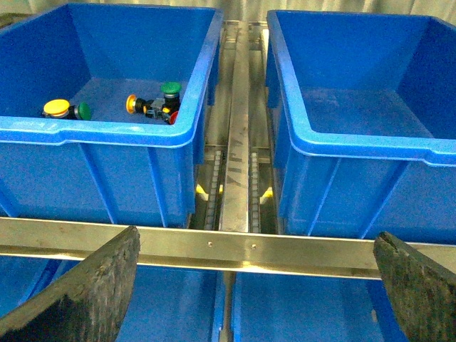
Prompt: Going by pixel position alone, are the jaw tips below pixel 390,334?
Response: nope

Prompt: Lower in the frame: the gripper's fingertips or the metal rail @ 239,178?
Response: the gripper's fingertips

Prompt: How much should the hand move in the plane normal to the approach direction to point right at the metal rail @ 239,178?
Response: 0.7 cm to the right, then 14.8 cm down

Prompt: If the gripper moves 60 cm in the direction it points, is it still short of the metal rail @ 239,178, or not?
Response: nope

